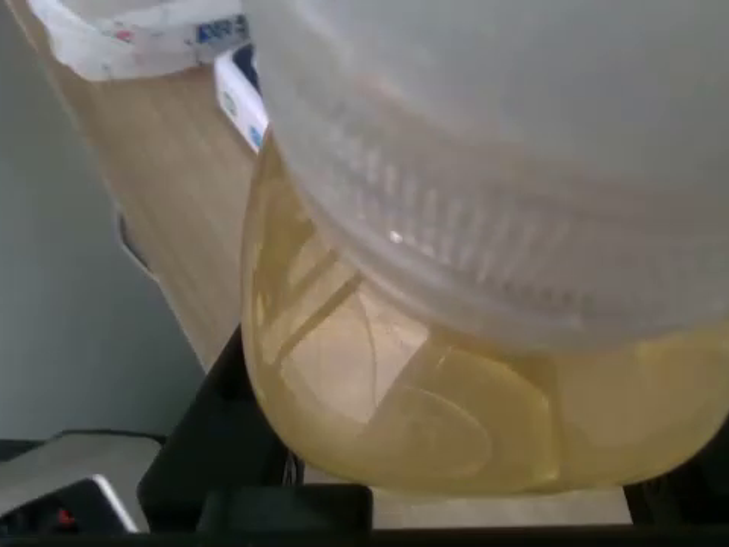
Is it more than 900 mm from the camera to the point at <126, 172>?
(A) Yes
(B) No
B

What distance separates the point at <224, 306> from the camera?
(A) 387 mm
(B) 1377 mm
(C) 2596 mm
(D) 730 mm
A

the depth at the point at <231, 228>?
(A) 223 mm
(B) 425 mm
B

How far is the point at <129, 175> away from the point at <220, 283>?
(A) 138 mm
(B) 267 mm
A

